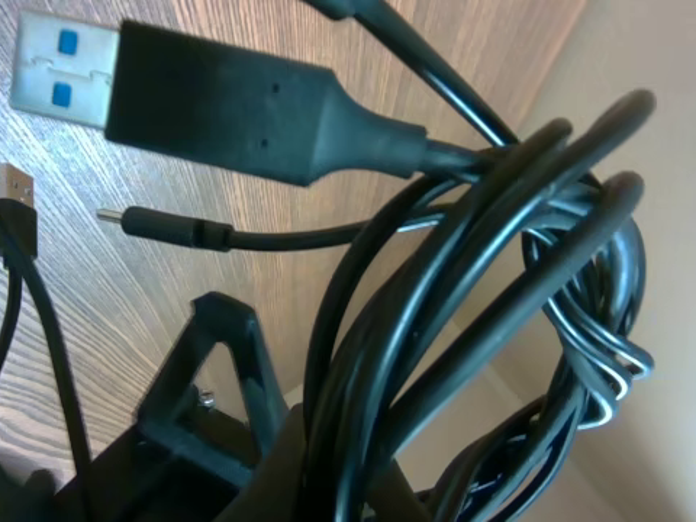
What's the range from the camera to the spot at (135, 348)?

412 mm

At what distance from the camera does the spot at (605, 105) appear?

494 mm

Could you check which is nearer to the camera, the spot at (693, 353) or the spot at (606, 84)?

the spot at (606, 84)

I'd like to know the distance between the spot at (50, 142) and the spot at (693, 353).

691 mm

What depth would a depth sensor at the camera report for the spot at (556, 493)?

871 mm

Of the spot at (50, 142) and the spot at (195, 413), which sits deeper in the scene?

the spot at (50, 142)

